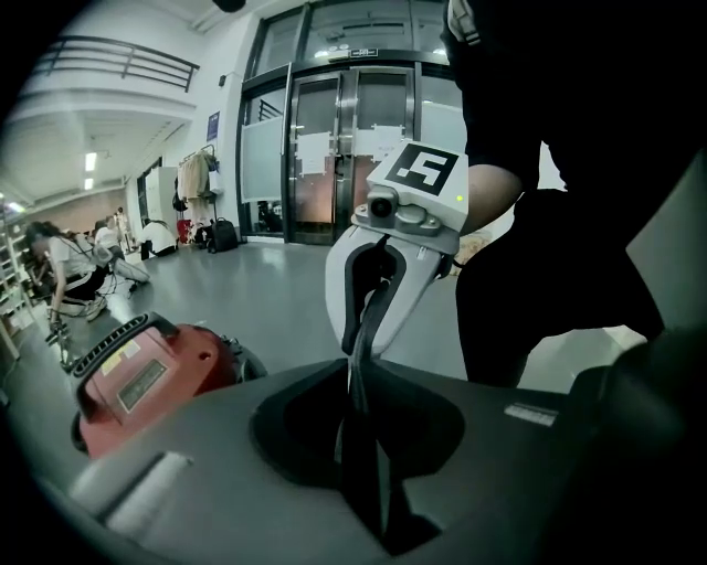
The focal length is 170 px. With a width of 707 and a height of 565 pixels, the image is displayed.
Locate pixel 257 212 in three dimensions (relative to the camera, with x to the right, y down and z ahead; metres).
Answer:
(-1.448, -1.023, 2.223)

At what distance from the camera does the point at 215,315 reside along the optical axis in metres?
0.79

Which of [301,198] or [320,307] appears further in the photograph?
[301,198]

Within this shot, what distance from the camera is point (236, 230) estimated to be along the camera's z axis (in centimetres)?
213.0

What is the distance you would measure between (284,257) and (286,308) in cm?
90.8

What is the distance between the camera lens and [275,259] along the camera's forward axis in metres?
1.61

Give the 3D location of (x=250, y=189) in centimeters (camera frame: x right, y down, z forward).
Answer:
(-150.5, -132.3, 202.4)

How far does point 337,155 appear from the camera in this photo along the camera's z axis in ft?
5.37

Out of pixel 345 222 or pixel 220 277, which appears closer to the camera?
pixel 220 277

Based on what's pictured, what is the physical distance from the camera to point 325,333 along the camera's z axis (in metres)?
0.78

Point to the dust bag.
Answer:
(359, 387)

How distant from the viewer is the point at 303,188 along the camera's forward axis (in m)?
1.88

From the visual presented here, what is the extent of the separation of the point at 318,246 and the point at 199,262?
4.706 ft

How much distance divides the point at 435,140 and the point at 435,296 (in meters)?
1.66

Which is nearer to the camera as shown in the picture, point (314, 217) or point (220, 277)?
point (220, 277)

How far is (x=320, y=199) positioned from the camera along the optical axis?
1895 millimetres

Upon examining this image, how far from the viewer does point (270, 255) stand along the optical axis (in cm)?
171.5

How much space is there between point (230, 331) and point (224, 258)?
4.198 feet
